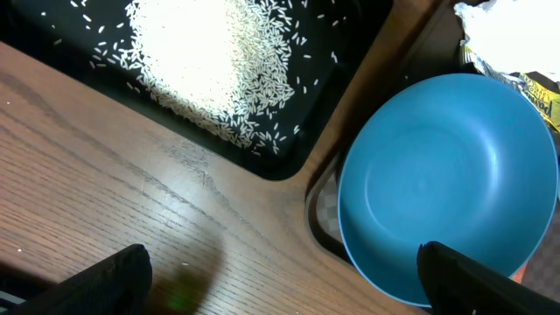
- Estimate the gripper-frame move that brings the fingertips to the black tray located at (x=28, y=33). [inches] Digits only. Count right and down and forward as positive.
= -7.9, -2.5, +6.7
